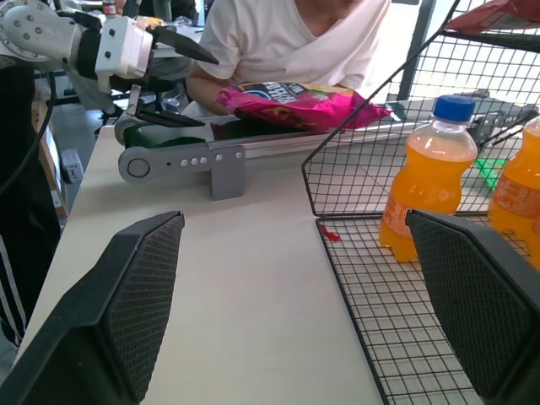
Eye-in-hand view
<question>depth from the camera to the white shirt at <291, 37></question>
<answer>31.2 inches</answer>
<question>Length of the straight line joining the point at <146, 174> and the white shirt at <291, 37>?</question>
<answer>23.5 inches</answer>
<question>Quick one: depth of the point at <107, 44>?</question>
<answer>11.9 inches</answer>
